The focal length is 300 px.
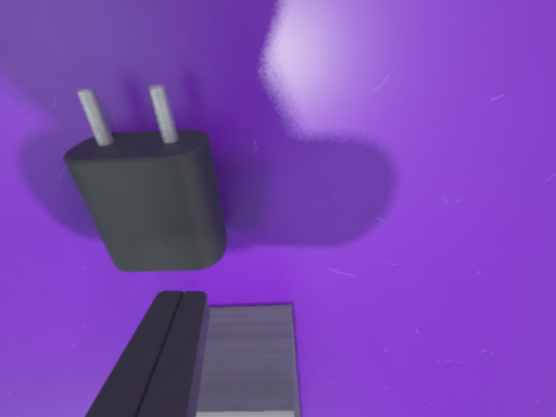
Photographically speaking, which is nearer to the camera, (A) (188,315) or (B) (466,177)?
(A) (188,315)

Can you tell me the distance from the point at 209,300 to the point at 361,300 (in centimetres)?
7.1

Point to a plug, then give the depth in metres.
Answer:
[150,190], 0.081 metres

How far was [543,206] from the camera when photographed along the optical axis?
108mm

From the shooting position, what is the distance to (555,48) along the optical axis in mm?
81

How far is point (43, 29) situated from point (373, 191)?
0.358 ft

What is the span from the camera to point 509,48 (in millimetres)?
81

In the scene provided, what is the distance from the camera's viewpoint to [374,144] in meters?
0.097

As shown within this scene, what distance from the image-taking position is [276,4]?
76 mm

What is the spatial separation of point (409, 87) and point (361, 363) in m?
0.147

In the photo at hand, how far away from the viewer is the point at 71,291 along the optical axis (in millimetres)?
139

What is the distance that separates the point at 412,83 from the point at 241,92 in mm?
50

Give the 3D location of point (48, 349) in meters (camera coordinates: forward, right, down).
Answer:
(0.166, -0.128, 0.078)

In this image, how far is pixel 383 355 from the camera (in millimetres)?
163

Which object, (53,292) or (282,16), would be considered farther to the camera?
(53,292)

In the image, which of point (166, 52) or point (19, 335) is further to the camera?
point (19, 335)

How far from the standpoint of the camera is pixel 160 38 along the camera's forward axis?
0.081 meters

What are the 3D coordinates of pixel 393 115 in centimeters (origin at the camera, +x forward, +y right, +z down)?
(9.1, 3.5, -2.8)
